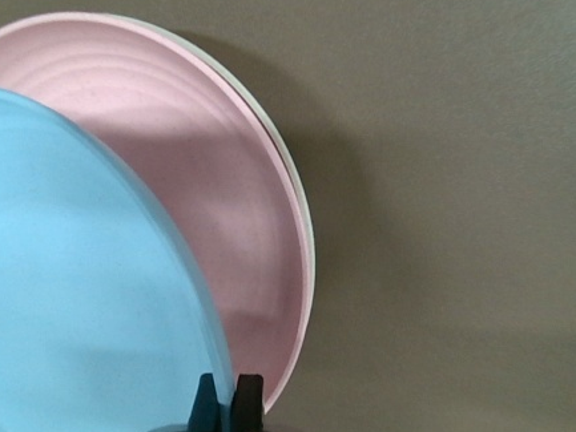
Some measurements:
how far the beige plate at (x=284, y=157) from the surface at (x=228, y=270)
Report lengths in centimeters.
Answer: ~5.2 centimetres.
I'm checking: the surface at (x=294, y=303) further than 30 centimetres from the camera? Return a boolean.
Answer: False
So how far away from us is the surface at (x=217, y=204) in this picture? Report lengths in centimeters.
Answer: ~20.6 centimetres.
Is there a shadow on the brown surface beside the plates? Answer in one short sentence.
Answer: Yes, there is a shadow on the brown surface to the right of the plates.
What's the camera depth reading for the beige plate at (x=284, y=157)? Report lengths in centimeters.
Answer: ~19.7 centimetres.
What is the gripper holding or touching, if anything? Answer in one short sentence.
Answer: The gripper is holding the edge of a blue plate.
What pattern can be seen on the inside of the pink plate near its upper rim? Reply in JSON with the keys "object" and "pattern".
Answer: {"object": "pink plate", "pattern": "curved concentric ridges"}
